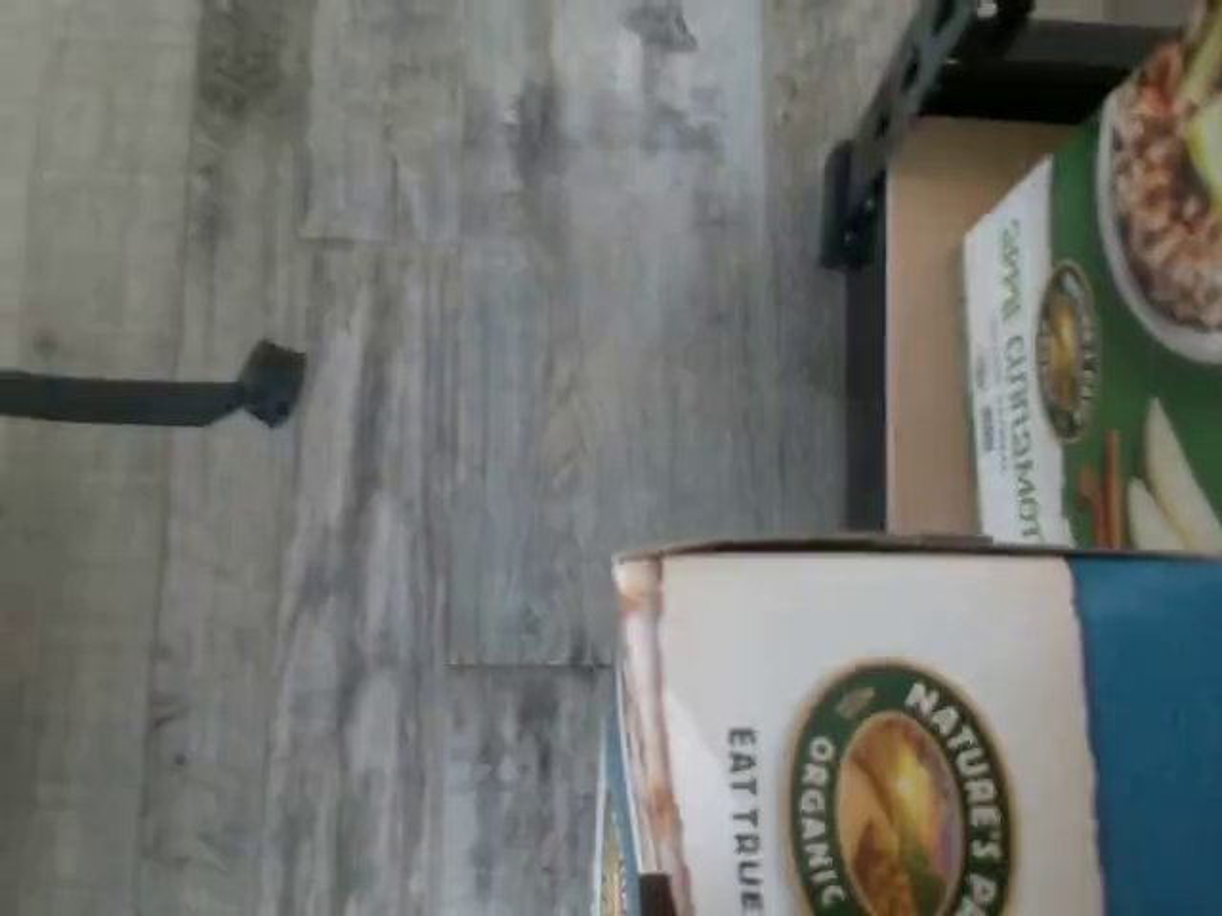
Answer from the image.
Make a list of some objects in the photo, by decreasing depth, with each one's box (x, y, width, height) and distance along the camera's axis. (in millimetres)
1. black metal leg: [0, 342, 306, 85], 478 mm
2. green oatmeal box: [962, 0, 260, 553], 303 mm

